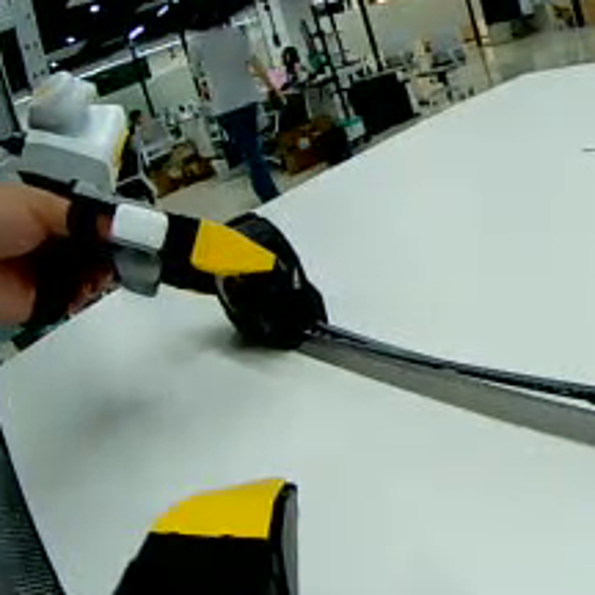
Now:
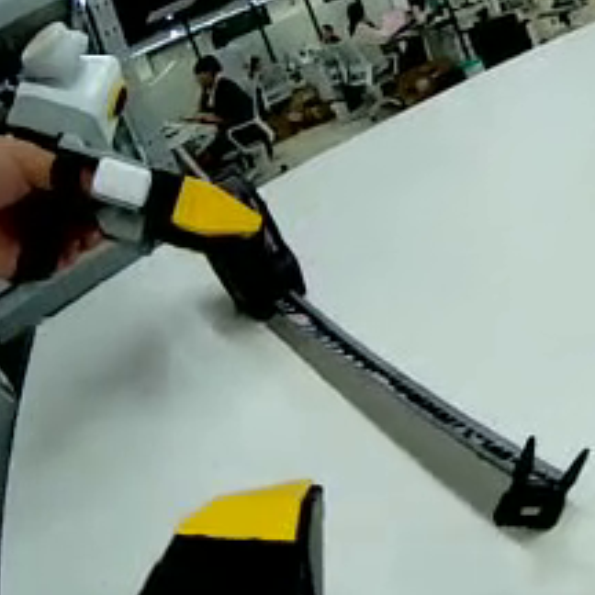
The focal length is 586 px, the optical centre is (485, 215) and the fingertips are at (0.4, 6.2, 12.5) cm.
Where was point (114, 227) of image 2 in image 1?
[129, 270]
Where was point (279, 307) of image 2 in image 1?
[307, 336]
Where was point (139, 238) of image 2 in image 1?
[154, 279]
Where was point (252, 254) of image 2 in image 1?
[265, 292]
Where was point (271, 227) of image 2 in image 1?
[295, 265]
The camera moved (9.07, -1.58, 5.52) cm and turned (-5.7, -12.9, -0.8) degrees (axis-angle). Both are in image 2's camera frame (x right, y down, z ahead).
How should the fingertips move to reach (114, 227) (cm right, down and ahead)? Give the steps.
Same point in image 1: (129, 270)
Lens distortion: too large to triangulate
Estimated depth ≈ 28.1 cm
Right of the camera ≈ -20.8 cm
Down from the camera ≈ 0.7 cm
From the fingertips = (right, down, depth) - fingertips = (-20.8, 0.7, 28.1) - (0.4, 6.2, 12.5) = (-21.2, -5.5, 15.6) cm
Between the fingers? no
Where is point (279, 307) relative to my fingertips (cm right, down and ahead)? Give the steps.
Same point in image 1: (307, 336)
Lens distortion: small
Corrected for the turn = (307, 336) rotated by (5.7, 12.9, 0.8) degrees = (445, 271)
Shift in x = 445 - 279 = 166 px
Pixels from centre = 445 - 485 = -40 px
Depth = (focal length × move right - pixels from centre × move ahead) / shift = (586 × 9.07 - (-40) × 5.52) / 166 = (5315.02 - (-220.8)) / 166 = 5535.82 / 166 = 33.3 cm
Right of the camera ≈ -12.4 cm
Down from the camera ≈ 5.5 cm
From the fingertips = (right, down, depth) - fingertips = (-12.4, 5.5, 33.3) - (0.4, 6.2, 12.5) = (-12.8, -0.7, 20.8) cm
Between the fingers? no
